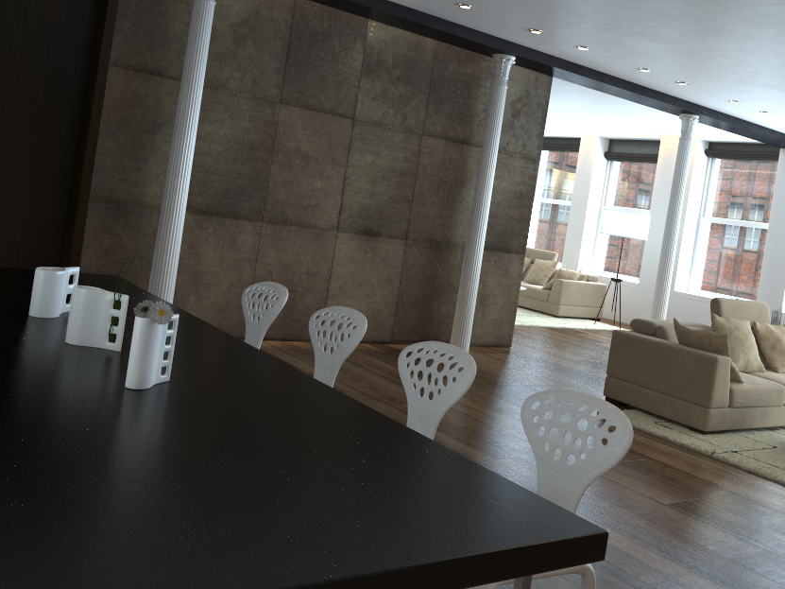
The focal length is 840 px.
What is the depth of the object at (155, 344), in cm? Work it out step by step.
Endpoints: (158, 300), (146, 389)
Actual size ≈ 23.7 cm
Size in pixels = sqrt((158 - 146)^2 + (389 - 300)^2) = 90 px
Distance from the camera = focal length * actual size / size in pixels = 840 * 23.7 / 90 = 221.2 cm
